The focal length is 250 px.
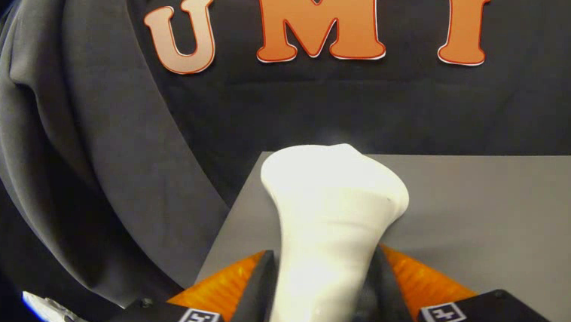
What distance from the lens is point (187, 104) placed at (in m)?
0.882

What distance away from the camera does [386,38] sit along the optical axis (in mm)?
562

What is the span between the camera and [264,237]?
17.1 cm

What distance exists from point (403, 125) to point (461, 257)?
70.7cm

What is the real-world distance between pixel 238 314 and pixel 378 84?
739mm

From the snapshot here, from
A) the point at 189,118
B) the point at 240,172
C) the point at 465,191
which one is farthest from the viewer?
the point at 240,172

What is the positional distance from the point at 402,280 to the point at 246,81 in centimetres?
78.2

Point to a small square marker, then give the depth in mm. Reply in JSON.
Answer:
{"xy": [198, 320], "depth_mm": 60}

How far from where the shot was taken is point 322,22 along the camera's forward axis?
57.3 centimetres

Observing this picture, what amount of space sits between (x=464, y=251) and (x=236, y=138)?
897 mm

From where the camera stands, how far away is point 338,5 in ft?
1.730

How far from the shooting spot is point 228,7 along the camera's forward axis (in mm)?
589

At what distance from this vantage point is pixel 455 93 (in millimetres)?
611

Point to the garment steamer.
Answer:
(326,235)

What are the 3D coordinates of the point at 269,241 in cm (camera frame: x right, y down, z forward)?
(-1.3, 6.6, 16.9)

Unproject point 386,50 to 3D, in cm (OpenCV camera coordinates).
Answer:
(27.6, -35.9, 58.9)

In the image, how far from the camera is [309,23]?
0.584 m

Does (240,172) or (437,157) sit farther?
(240,172)

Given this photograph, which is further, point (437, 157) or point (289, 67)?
point (289, 67)
